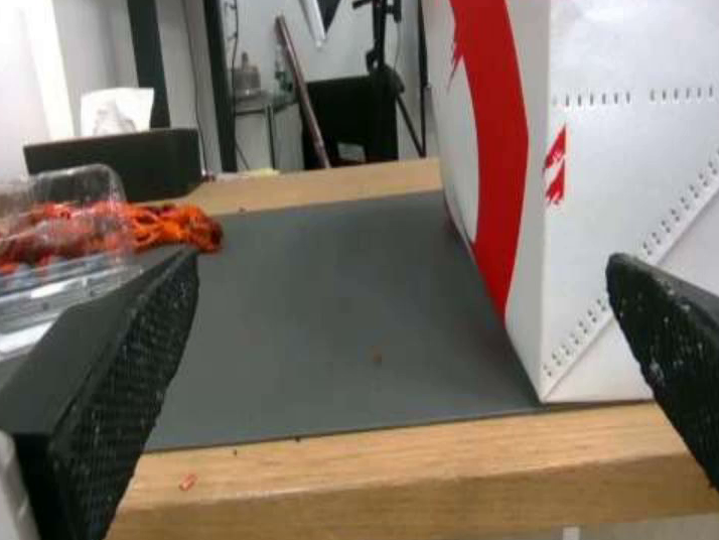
Q: how far away is the bag seen at [681, 130] from the camera in this shot
A: 19.3 centimeters or so.
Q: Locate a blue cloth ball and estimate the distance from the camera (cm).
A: This image doesn't seem to have a blue cloth ball in it.
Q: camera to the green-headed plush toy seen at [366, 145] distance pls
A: The camera can't see the green-headed plush toy from here.
